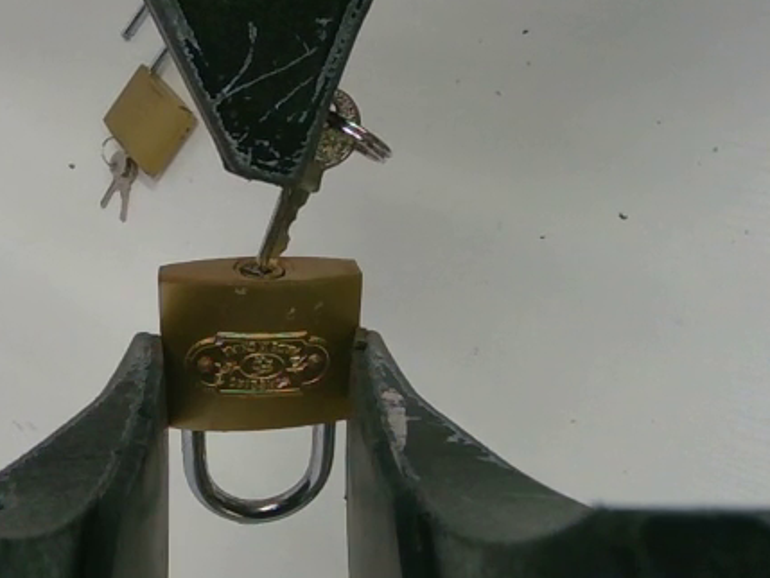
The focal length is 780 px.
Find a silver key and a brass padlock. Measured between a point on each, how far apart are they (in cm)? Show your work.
Silver key: at (122, 166), depth ~ 55.0 cm
Brass padlock: at (255, 322), depth ~ 13.8 cm
Offset in the image plane ~ 12.6 cm
Depth offset = 55.0 - 13.8 = 41.2 cm
Total distance = sqrt(offset in the image plane**2 + depth offset**2) = sqrt(12.6**2 + 41.2**2) = 43.1 cm
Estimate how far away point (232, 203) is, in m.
0.496
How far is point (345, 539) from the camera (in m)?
0.063
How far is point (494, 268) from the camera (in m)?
0.395
